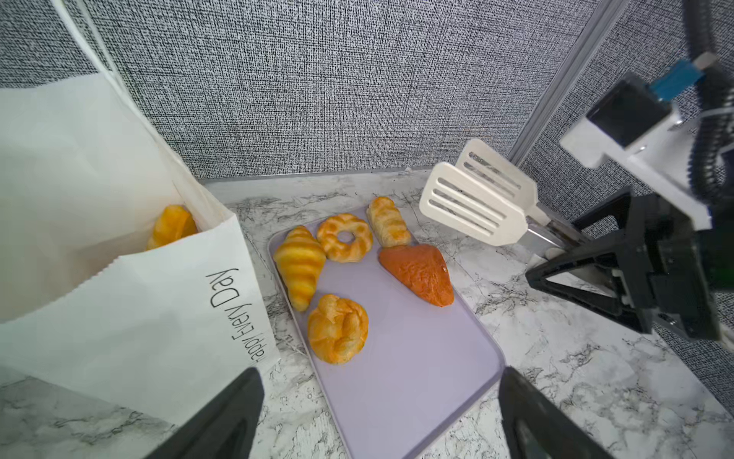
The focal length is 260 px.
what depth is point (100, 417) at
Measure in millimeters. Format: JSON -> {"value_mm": 291}
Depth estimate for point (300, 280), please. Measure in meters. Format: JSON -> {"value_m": 0.40}
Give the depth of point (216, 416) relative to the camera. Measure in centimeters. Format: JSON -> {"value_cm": 7}
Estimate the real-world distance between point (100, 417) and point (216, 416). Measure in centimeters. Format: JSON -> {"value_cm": 39}
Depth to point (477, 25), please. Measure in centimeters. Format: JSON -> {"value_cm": 52}
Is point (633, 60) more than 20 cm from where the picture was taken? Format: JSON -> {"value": true}
